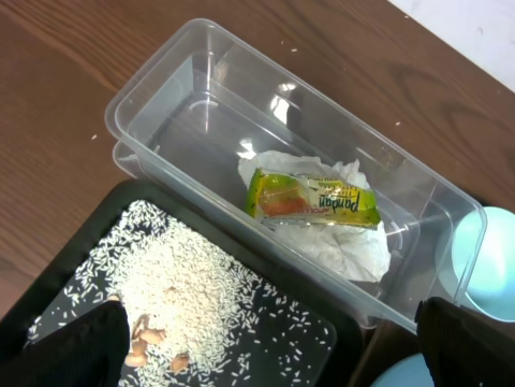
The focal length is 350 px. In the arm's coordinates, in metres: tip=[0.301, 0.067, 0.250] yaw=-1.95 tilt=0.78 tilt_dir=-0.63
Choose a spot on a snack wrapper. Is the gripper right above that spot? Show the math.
Snack wrapper: at (312, 201)
Where the gripper would land: (204, 303)
Error right in the image ~ 0.097 m
Error up in the image ~ 0.099 m
Image right, in the arm's axes = (cos(yaw), sin(yaw)) = (cos(-1.95), sin(-1.95)) = (-0.370, -0.929)
Image up, in the arm's axes = (-sin(yaw), cos(yaw)) = (0.929, -0.370)
Move = error right * image right + error up * image up = 0.097 * (-0.370, -0.929) + 0.099 * (0.929, -0.370) = (0.056, -0.127) m
Target = tip + move = (0.301, 0.067) + (0.056, -0.127) = (0.357, -0.060) m
Distance to move = sqrt(0.056**2 + (-0.127)**2) = 0.139 m
Lined up (within 0.02 m)? 0.139 >= 0.02, so no
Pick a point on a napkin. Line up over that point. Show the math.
Napkin: at (342, 242)
Where the gripper would land: (204, 303)
Error right in the image ~ 0.133 m
Error up in the image ~ 0.061 m
Image right, in the arm's axes = (cos(yaw), sin(yaw)) = (cos(-1.95), sin(-1.95)) = (-0.370, -0.929)
Image up, in the arm's axes = (-sin(yaw), cos(yaw)) = (0.929, -0.370)
Move = error right * image right + error up * image up = 0.133 * (-0.370, -0.929) + 0.061 * (0.929, -0.370) = (0.007, -0.146) m
Target = tip + move = (0.301, 0.067) + (0.007, -0.146) = (0.308, -0.079) m
Distance to move = sqrt(0.007**2 + (-0.146)**2) = 0.146 m
Lined up before the move (within 0.02 m)? 0.146 >= 0.02, so no
